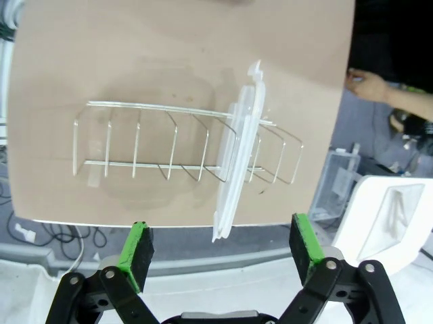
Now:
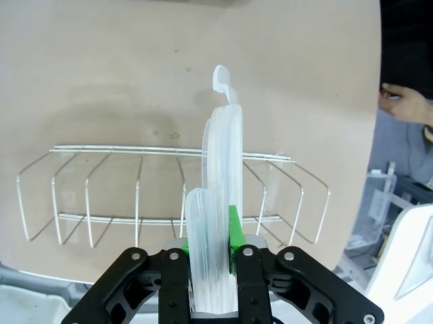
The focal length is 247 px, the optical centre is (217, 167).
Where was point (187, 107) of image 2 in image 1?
[200, 78]
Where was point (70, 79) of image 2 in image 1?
[107, 48]
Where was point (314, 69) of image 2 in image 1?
[295, 57]
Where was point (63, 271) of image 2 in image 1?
[81, 215]
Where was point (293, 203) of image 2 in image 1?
[273, 158]
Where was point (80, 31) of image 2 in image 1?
[118, 9]
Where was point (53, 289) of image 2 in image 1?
[32, 259]
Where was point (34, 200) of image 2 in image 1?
[62, 150]
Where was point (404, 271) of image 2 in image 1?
[364, 234]
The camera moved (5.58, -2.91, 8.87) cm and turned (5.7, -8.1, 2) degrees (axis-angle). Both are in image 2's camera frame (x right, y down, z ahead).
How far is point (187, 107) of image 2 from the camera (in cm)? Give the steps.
Match in image 1: (200, 78)
Lens distortion: too large to triangulate
Depth: about 27.7 cm
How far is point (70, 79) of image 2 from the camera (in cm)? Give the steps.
Match in image 1: (107, 48)
Lens distortion: too large to triangulate
Depth: about 23.7 cm
